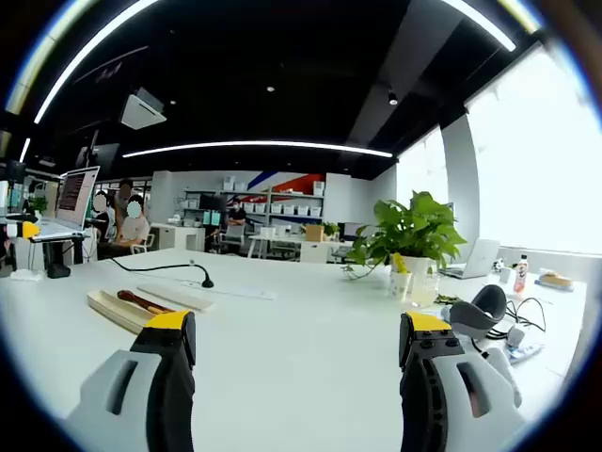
- What is the Euclidean distance between the spot at x=330, y=183 and the utensil at x=140, y=301? Reply in plain English.
- Estimated: 5.22 meters.
- Which of the utensil at x=140, y=301 and the green potted plant at x=406, y=239 is the camera farther from? Reply in plain English.
- The green potted plant.
- Which is further off, the spot at x=324, y=230 or the spot at x=142, y=180? Reply in plain English.
- The spot at x=142, y=180 is deeper.
- Measure the straight-line distance from the spot at x=142, y=180 to the green potted plant at x=406, y=239. Reply in plain English.
- Looks like 6.69 meters.
- For my depth test, please say which of the spot at x=163, y=109 and the spot at x=306, y=140 is the farther object. Reply in plain English.
- The spot at x=306, y=140.
